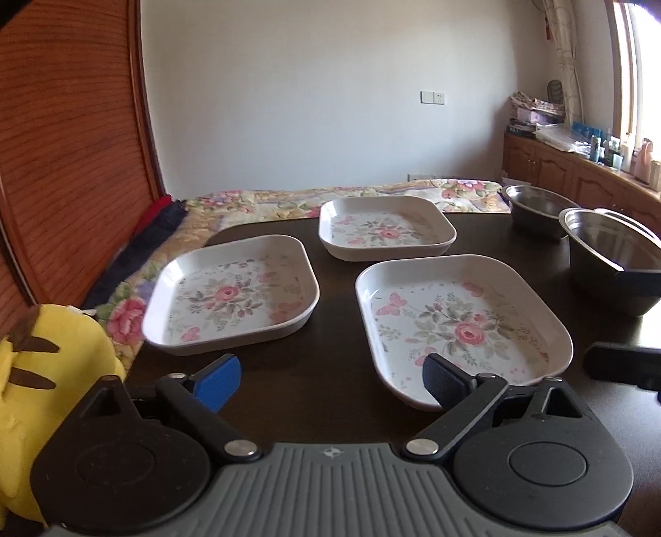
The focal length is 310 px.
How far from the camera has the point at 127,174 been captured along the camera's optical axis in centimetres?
83.7

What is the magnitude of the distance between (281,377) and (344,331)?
0.202ft

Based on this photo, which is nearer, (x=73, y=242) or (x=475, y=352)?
(x=475, y=352)

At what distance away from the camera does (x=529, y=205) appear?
38.0cm

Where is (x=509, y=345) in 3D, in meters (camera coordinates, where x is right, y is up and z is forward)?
(0.127, -0.041, 0.195)

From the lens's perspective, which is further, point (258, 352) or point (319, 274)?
point (319, 274)

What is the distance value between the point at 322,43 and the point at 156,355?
204.8 centimetres

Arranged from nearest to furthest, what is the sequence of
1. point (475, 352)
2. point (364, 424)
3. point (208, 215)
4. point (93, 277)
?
point (364, 424), point (475, 352), point (93, 277), point (208, 215)

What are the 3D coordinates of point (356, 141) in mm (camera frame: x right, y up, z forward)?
(151, 975, 1891)

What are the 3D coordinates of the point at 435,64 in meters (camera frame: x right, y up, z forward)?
(0.679, 1.489, 1.577)

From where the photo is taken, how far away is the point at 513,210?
36.1 centimetres

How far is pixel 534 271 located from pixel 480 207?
0.984 m

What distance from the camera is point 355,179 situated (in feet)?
6.703

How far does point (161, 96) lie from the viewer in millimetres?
1575

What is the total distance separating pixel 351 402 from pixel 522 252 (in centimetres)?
27.5

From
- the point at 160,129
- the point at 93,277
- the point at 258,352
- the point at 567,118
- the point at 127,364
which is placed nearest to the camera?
the point at 258,352

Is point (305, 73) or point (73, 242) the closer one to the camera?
point (73, 242)

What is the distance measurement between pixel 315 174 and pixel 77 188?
1613mm

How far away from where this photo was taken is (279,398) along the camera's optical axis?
18.4 centimetres

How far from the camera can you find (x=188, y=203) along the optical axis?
1150mm

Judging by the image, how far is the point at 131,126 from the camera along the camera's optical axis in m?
0.821

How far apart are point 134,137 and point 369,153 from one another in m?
1.505

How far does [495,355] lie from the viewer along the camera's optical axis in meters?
0.188
